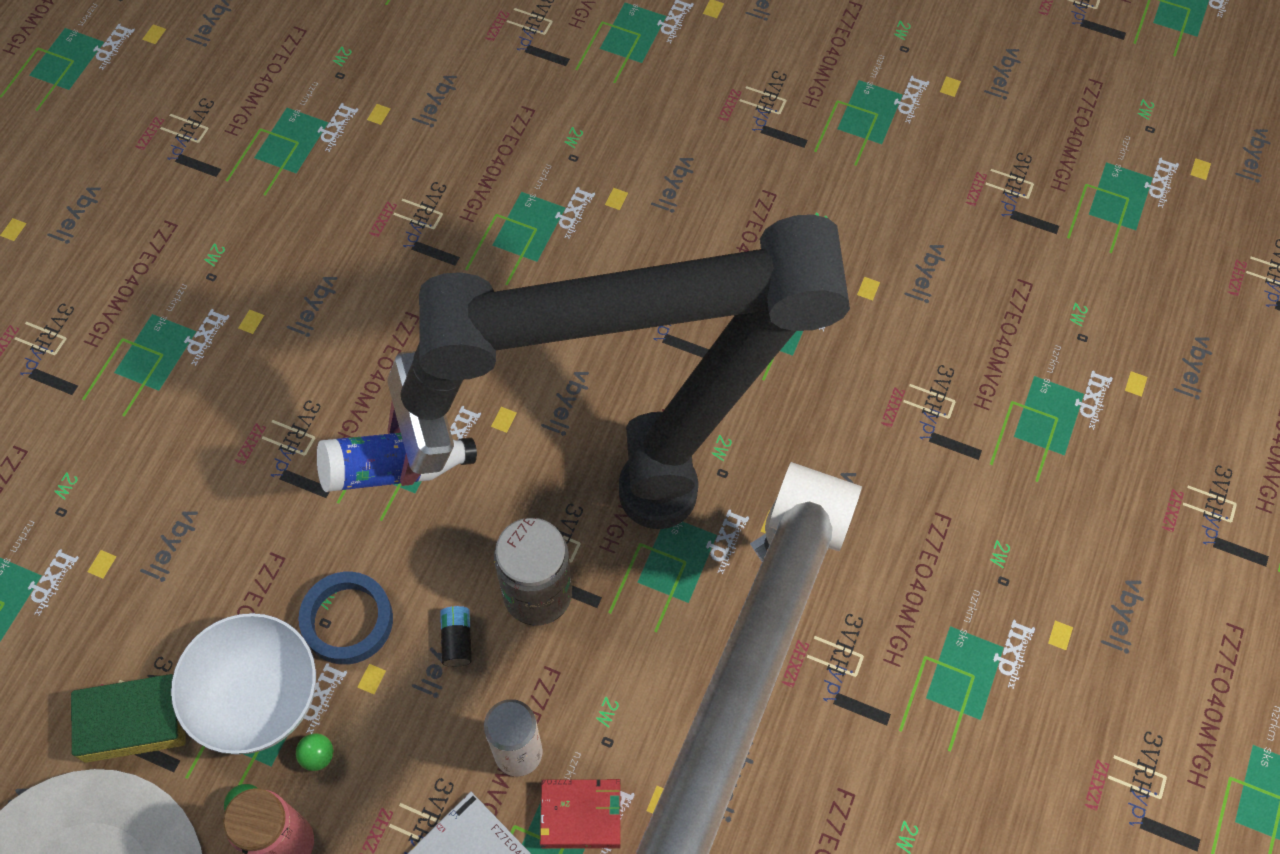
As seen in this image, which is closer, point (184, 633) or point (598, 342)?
point (184, 633)

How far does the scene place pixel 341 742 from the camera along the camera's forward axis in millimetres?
1569

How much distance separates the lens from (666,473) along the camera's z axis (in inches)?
61.15

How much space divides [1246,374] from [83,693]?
1.427 metres

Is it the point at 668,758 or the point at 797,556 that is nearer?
the point at 797,556

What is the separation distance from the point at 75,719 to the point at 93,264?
606mm

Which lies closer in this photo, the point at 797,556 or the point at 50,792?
the point at 797,556

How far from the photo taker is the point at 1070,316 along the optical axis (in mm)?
1810

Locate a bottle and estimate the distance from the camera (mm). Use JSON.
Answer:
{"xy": [376, 461], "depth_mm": 1515}

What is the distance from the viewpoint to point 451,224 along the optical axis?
1.860 metres

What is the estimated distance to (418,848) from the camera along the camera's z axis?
4.952ft

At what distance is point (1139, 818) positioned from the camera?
5.062ft

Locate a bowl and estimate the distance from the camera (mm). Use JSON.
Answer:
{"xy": [244, 684], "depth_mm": 1592}

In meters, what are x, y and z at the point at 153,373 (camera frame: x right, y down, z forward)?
(-0.602, -0.066, 1.762)

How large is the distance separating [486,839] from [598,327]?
0.585m

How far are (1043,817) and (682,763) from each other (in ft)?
2.111

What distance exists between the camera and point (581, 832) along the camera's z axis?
4.932 feet

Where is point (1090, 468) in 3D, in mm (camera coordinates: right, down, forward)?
(544, 50, 1720)

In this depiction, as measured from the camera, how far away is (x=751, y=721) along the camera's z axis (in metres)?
1.110
